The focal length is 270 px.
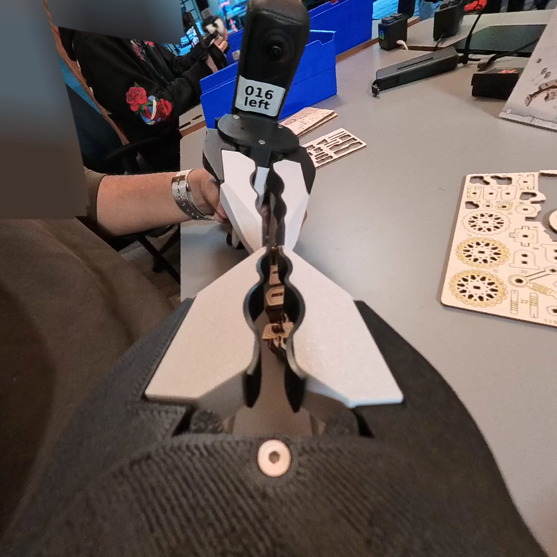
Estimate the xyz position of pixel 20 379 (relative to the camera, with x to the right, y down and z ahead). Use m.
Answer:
(-0.185, 0.072, 0.194)

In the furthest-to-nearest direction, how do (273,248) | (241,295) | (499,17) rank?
(499,17) → (273,248) → (241,295)

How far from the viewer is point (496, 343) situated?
173mm

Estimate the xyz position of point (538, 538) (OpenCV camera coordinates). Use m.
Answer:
(0.112, 0.111, 0.121)

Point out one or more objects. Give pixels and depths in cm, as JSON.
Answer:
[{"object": "smaller sheet", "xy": [333, 146], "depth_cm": 41.4}, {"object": "laser-cut wooden sheet", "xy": [511, 263], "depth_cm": 20.2}, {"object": "grey table", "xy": [389, 228], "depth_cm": 26.7}]

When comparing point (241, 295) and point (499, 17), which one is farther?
point (499, 17)

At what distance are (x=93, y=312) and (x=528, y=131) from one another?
483 mm

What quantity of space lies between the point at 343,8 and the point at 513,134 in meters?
0.68

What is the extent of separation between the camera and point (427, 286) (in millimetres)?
214

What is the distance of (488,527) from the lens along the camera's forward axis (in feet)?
0.14

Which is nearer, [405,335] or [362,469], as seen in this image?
[362,469]

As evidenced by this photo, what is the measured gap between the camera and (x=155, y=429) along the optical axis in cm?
5.8

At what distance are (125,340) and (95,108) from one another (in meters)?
1.54

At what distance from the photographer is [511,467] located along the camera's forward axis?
0.448 feet

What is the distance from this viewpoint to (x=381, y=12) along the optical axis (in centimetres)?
333.8

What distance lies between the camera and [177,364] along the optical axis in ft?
0.24

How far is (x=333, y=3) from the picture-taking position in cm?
84.0

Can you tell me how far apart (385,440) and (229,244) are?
0.31 m
